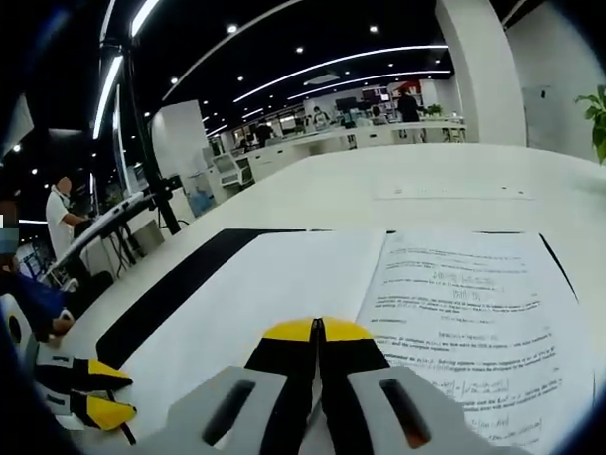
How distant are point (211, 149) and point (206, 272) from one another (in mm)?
3906

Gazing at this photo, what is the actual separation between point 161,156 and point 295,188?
4689mm

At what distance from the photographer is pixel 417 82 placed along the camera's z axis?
4.426m

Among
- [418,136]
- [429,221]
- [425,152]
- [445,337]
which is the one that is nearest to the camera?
[445,337]

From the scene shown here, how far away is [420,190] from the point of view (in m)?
0.305

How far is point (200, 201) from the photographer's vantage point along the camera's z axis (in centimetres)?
354.4

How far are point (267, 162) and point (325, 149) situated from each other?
3.505ft

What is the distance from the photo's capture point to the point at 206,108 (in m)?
4.680

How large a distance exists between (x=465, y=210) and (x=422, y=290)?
0.170 metres

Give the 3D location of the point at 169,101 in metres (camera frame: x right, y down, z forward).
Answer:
(-3.099, -2.863, 3.436)

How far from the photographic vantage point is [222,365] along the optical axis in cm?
11.7

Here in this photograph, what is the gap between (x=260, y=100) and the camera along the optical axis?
5.151 metres

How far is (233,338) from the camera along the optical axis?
0.140 metres

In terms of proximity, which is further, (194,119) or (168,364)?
(194,119)

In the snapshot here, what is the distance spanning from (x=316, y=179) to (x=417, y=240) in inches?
15.38

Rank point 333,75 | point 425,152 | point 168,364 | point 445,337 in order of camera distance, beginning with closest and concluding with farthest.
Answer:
point 445,337
point 168,364
point 425,152
point 333,75

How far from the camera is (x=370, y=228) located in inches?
9.51

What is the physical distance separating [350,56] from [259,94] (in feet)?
9.042

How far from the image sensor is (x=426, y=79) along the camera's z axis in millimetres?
4241

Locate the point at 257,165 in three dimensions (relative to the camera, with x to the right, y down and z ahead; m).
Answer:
(-0.606, -0.825, 2.667)

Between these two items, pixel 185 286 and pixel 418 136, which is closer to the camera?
pixel 185 286

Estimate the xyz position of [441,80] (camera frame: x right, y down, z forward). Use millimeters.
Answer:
(3986, -4350, 4003)

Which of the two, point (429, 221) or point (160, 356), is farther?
point (429, 221)
